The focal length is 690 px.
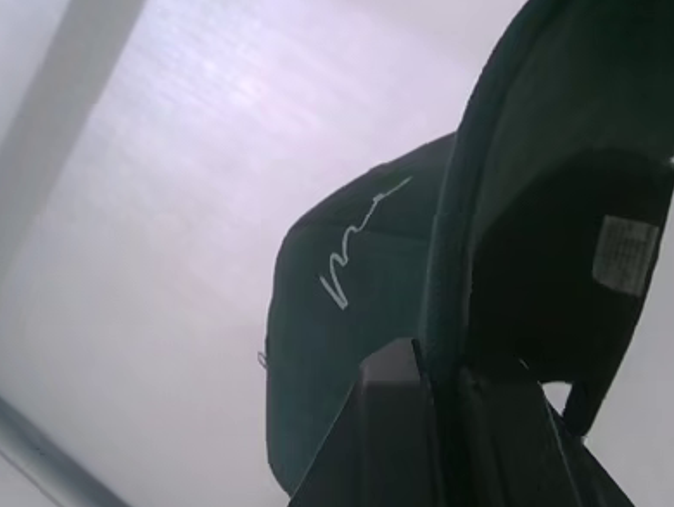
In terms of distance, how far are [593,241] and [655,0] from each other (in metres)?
0.058

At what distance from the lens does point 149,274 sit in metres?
0.724

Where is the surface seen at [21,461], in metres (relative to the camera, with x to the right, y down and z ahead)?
(-0.366, 0.242, 0.796)

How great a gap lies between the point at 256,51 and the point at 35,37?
0.272 meters

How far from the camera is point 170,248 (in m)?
0.710

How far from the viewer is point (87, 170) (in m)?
0.744

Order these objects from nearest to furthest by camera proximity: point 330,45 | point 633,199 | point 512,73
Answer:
point 512,73 → point 633,199 → point 330,45

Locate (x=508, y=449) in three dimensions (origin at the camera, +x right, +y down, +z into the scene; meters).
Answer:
(0.018, 0.021, 0.070)

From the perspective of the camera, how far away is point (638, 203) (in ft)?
0.480

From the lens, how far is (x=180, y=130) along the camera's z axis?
2.275 feet

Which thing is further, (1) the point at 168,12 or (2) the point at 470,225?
(1) the point at 168,12

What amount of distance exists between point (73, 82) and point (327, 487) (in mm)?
755

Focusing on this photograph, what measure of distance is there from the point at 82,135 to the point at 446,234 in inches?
28.51

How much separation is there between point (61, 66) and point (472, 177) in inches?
29.65

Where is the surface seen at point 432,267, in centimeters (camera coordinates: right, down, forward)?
(1.3, 0.2, 9.0)

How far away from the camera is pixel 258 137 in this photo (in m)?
0.659

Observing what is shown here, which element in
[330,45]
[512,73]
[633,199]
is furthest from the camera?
[330,45]

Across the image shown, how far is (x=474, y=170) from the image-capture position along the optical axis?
0.283ft

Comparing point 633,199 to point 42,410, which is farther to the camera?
point 42,410

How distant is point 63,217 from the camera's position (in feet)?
2.499

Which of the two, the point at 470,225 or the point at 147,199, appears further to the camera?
the point at 147,199

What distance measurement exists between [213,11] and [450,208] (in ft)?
2.090

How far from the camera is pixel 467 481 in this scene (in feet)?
0.236
